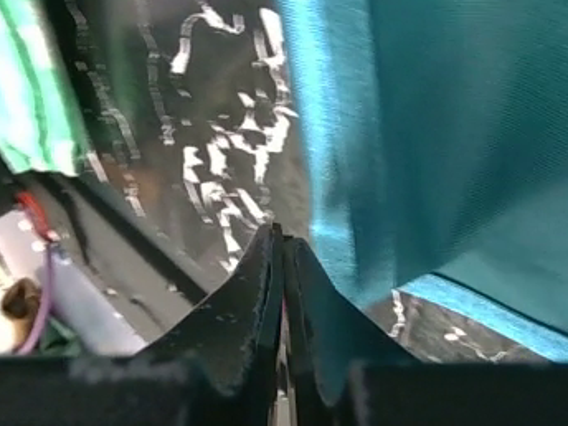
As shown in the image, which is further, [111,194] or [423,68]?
[111,194]

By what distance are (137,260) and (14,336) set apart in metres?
0.462

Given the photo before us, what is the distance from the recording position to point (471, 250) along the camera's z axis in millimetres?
145

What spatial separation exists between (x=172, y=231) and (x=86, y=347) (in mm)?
479

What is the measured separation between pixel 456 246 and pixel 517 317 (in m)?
0.020

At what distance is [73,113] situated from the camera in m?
0.291

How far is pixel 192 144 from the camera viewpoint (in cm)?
23.4

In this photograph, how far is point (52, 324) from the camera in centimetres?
76.3

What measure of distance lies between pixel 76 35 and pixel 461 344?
7.54 inches

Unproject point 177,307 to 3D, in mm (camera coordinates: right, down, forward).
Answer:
(-59, 52, 364)

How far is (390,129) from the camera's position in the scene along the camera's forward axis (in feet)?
0.432

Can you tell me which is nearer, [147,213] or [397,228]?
[397,228]

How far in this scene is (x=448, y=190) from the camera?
0.138 metres

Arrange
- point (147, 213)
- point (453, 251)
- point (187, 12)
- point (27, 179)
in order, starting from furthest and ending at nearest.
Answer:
point (27, 179) > point (147, 213) > point (187, 12) > point (453, 251)

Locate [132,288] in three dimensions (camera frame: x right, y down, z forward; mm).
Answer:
(-95, 47, 412)

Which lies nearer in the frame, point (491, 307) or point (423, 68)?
point (423, 68)

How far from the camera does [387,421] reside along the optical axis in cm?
3.6

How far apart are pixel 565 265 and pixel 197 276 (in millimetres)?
210

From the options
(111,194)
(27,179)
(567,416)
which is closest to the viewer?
(567,416)

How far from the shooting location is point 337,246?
0.146 metres

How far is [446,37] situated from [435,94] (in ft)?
0.042

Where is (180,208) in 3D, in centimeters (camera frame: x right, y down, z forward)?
(-4.4, -0.2, 28.0)

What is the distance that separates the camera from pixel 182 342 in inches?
3.43
